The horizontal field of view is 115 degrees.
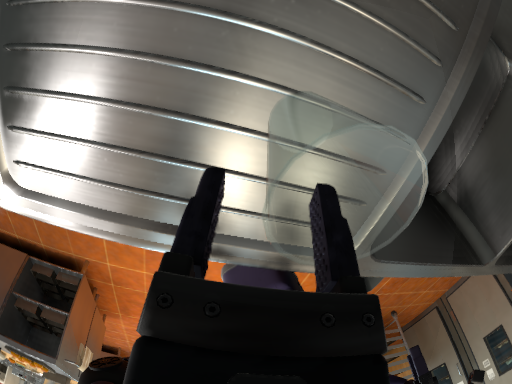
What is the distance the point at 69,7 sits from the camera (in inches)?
5.15

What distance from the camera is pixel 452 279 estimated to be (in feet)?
8.068

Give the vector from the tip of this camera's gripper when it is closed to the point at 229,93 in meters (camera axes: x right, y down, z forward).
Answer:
(-0.028, -0.078, 0.067)

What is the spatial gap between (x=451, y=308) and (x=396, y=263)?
3.459m

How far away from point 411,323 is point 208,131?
168.86 inches

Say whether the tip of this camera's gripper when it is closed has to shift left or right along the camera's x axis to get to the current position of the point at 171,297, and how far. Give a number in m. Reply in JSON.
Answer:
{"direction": "left", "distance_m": 0.029}

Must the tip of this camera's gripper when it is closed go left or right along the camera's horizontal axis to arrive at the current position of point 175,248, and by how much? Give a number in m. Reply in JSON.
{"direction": "left", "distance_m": 0.035}

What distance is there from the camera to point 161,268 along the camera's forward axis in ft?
0.249

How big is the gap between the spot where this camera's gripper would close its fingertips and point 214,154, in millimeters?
114

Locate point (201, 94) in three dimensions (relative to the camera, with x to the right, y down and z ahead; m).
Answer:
(-0.045, -0.080, 0.196)

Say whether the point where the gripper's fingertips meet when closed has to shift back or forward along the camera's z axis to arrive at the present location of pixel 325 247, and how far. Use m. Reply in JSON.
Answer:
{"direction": "back", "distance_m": 0.033}

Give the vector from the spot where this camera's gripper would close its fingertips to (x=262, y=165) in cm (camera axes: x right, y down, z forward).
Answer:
(-0.1, -2.3, 11.1)

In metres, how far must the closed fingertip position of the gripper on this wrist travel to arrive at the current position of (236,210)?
0.144

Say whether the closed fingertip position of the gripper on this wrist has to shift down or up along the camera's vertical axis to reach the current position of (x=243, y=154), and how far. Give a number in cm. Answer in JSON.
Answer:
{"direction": "up", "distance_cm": 3.2}

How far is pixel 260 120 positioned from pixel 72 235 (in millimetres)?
1860

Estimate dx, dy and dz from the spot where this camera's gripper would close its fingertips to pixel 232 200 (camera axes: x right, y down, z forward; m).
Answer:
(-0.031, 0.011, 0.133)

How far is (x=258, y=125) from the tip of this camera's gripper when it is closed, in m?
0.103

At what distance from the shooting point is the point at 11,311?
42.74 inches

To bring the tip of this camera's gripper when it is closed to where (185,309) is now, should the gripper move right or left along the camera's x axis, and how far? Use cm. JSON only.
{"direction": "left", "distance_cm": 2.5}

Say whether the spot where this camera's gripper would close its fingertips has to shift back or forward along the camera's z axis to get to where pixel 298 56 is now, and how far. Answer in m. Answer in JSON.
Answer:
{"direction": "forward", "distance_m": 0.052}
